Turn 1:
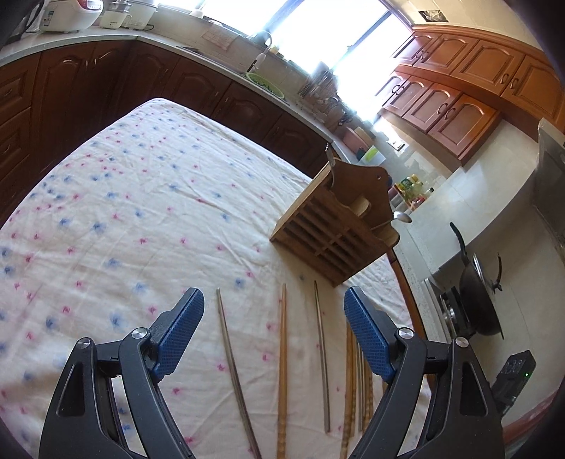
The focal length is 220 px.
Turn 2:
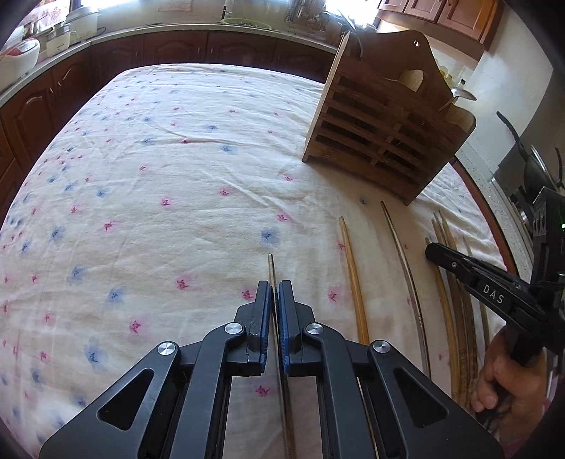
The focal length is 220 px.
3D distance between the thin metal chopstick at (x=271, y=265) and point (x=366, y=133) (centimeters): 14
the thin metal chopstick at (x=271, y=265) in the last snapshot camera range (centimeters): 14
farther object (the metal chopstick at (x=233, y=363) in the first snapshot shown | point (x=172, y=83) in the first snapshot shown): point (x=172, y=83) in the first snapshot shown
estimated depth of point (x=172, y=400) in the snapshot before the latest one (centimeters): 12
